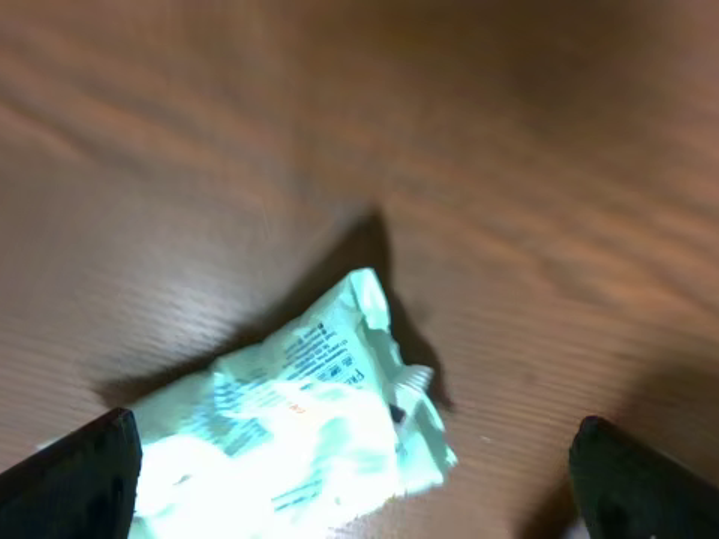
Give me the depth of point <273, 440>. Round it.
around 17 cm
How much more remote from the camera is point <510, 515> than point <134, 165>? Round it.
around 4 cm
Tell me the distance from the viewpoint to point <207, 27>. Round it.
around 16 cm
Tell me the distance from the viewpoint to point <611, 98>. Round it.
around 17 cm
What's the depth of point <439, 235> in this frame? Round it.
around 18 cm
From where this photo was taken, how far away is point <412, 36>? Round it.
around 16 cm
